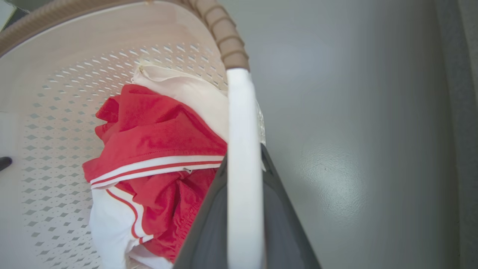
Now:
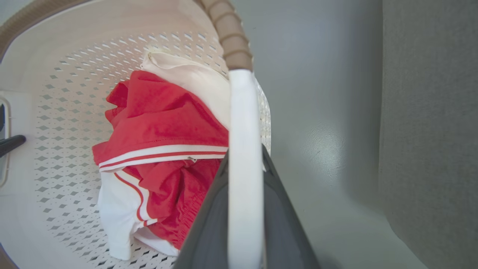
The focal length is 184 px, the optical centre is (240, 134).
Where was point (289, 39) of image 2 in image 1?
[278, 58]
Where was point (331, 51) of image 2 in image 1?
[359, 79]
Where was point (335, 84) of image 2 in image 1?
[373, 146]
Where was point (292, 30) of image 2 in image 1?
[282, 41]
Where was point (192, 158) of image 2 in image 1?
moved
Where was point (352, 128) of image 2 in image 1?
[413, 238]
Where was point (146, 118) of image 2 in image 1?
moved
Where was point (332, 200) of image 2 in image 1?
out of view
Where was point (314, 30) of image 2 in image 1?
[324, 40]
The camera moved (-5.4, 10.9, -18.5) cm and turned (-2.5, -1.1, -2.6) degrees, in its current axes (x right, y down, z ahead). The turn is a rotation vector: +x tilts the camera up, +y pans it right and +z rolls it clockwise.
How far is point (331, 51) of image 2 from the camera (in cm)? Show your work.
Same point in image 1: (359, 79)
Lens distortion: small
Without the rotation = (359, 79) rotated by (2.5, 1.1, 2.6) degrees = (368, 75)
Shift in x = 368 - 331 = 37 px
Pixels from centre = 368 - 240 = 128 px
Depth = (focal length × move right - pixels from centre × move ahead) / shift = (184 × (-5.4) - 128 × (-18.5)) / 37 = (-993.6 - (-2368)) / 37 = 1374.4 / 37 = 37.1 cm
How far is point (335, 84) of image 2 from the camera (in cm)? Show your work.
Same point in image 1: (373, 146)
Lens distortion: small
Without the rotation = (373, 146) rotated by (2.5, 1.1, 2.6) degrees = (378, 144)
Shift in y = 144 - 84 = 60 px
Pixels from centre = 144 - 134 = 10 px
Depth = (focal length × move down - pixels from centre × move ahead) / shift = (184 × 10.9 - 10 × (-18.5)) / 60 = (2005.6 - (-185)) / 60 = 2190.6 / 60 = 36.5 cm
